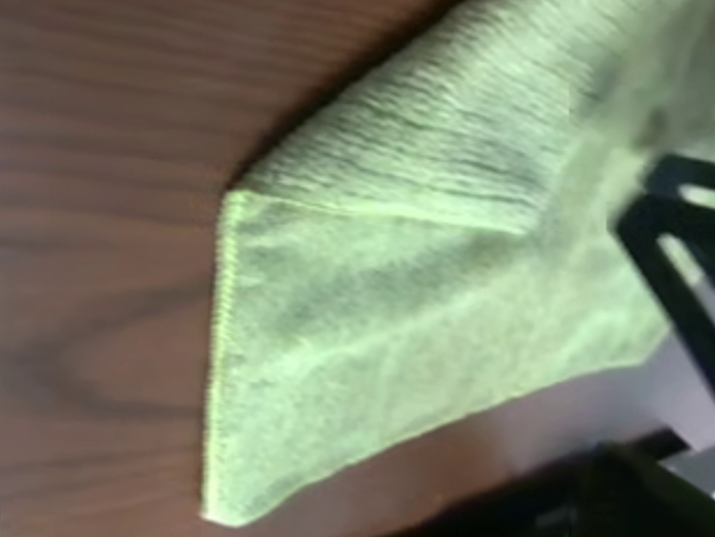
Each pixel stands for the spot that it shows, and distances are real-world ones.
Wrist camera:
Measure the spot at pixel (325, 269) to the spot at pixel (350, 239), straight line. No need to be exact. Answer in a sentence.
From the spot at pixel (325, 269) to the spot at pixel (350, 239) it is 13 millimeters.
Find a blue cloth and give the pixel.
This photo doesn't show any blue cloth.
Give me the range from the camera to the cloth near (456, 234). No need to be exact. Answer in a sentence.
The distance from the camera to the cloth near (456, 234) is 271 millimeters.
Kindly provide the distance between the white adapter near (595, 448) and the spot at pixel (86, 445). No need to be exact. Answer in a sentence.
I don't see the white adapter anywhere in the frame.
